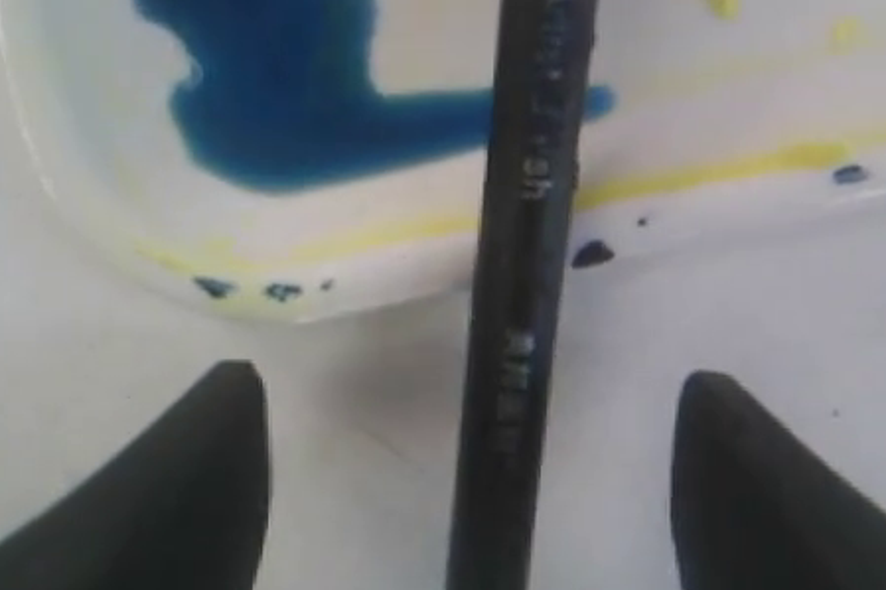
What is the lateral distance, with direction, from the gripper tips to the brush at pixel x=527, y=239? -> 0.6 cm to the right.
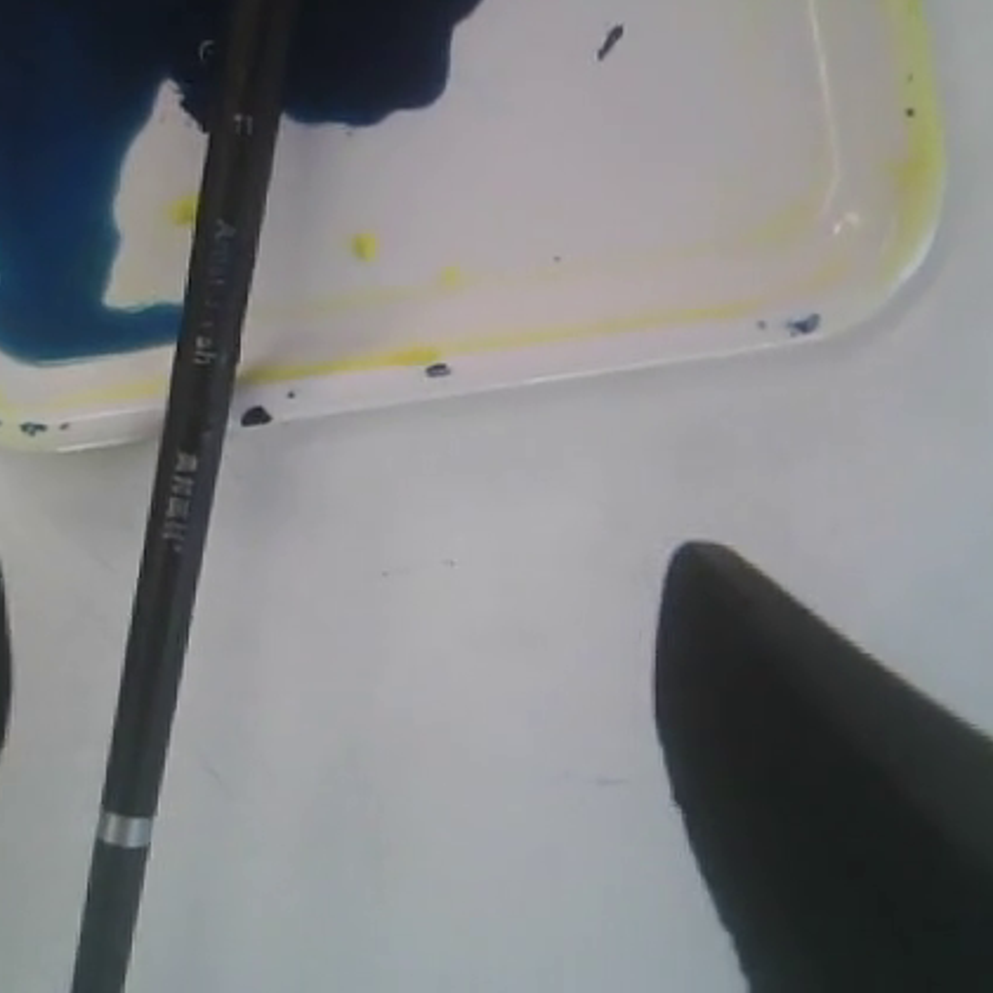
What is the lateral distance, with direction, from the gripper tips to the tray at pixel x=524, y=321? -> 3.9 cm to the right.
